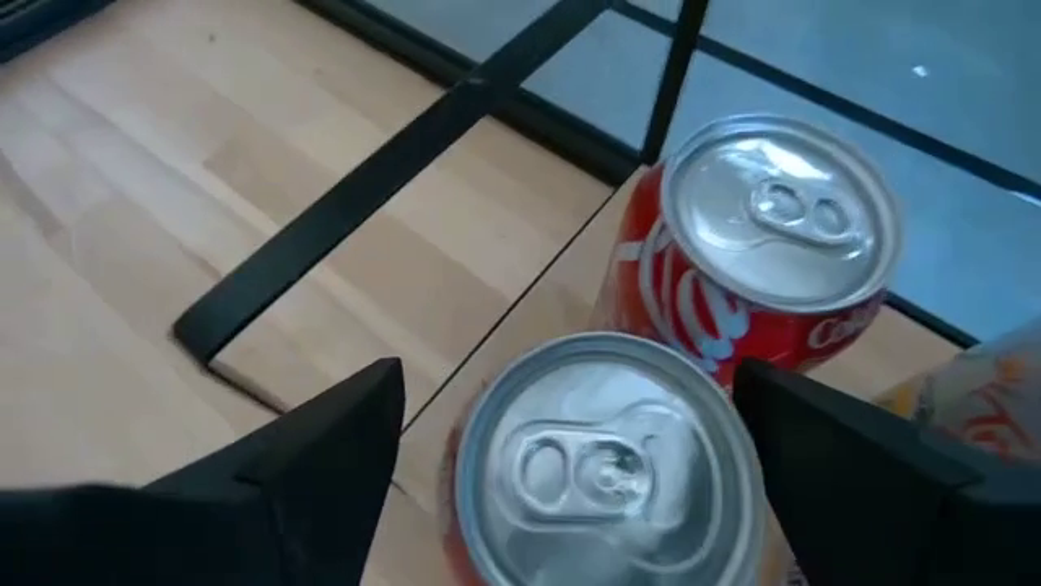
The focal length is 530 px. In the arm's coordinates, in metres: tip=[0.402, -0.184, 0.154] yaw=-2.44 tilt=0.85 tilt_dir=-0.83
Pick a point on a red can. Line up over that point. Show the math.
Red can: at (765, 244)
Going straight down, the gripper lands at: (572, 384)
Error right in the image ≈ 0.044 m
Error up in the image ≈ 0.030 m
Image right, in the arm's axes = (cos(yaw), sin(yaw)) = (cos(-2.44), sin(-2.44)) = (-0.764, -0.645)
Image up, in the arm's axes = (-sin(yaw), cos(yaw)) = (0.645, -0.764)
Move = error right × image right + error up × image up = 0.044 × (-0.764, -0.645) + 0.030 × (0.645, -0.764) = (-0.014, -0.051) m
New position = tip + move = (0.402, -0.184) + (-0.014, -0.051) = (0.388, -0.235) m
Distance to move = √((-0.014)² + (-0.051)²) = 0.053 m
Lined up to begin with (within 0.02 m)? 0.053 ≥ 0.02, so no
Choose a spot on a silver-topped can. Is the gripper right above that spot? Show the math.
Silver-topped can: at (610, 464)
Going straight down, the gripper lands at: (572, 384)
Error right in the image ≈ 0.006 m
Error up in the image ≈ -0.018 m
Image right, in the arm's axes = (cos(yaw), sin(yaw)) = (cos(-2.44), sin(-2.44)) = (-0.764, -0.645)
Image up, in the arm's axes = (-sin(yaw), cos(yaw)) = (0.645, -0.764)
Move = error right × image right + error up × image up = 0.006 × (-0.764, -0.645) + (-0.018) × (0.645, -0.764) = (-0.016, 0.010) m
New position = tip + move = (0.402, -0.184) + (-0.016, 0.010) = (0.386, -0.174) m
Distance to move = √((-0.016)² + 0.010²) = 0.019 m
Lined up (within 0.02 m)? 0.019 < 0.02, so yes
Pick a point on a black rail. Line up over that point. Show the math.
Black rail: at (326, 212)
Going straight down, the gripper lands at: (572, 384)
Error right in the image ≈ -0.049 m
Error up in the image ≈ 0.030 m
Image right, in the arm's axes = (cos(yaw), sin(yaw)) = (cos(-2.44), sin(-2.44)) = (-0.764, -0.645)
Image up, in the arm's axes = (-sin(yaw), cos(yaw)) = (0.645, -0.764)
Move = error right × image right + error up × image up = -0.049 × (-0.764, -0.645) + 0.030 × (0.645, -0.764) = (0.057, 0.009) m
New position = tip + move = (0.402, -0.184) + (0.057, 0.009) = (0.459, -0.175) m
Distance to move = √(0.057² + 0.009²) = 0.058 m
Lined up to begin with (within 0.02 m)? 0.058 ≥ 0.02, so no
